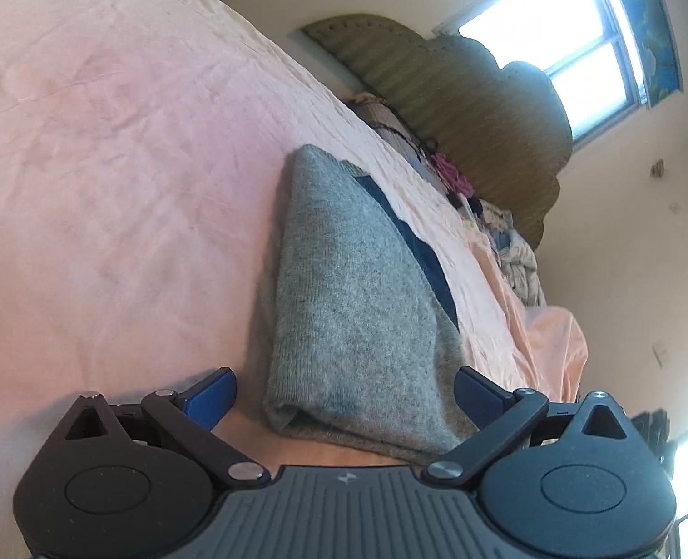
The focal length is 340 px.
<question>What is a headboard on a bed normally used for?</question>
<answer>It gives support to lean against while sitting up in bed and also decorates the bed.</answer>
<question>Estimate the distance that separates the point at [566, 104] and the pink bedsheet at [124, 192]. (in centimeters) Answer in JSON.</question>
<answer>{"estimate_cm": 207.7}</answer>
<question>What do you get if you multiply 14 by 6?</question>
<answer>14 multiplied by 6 is 84.</answer>
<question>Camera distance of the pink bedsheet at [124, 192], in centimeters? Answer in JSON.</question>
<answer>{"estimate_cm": 15.0}</answer>
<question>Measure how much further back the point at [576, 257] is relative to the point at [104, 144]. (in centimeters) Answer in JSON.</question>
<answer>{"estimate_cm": 187.8}</answer>
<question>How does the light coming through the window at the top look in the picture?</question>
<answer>It is very bright and washed out to white.</answer>
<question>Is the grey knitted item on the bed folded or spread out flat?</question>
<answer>It looks folded into a compact bundle.</answer>
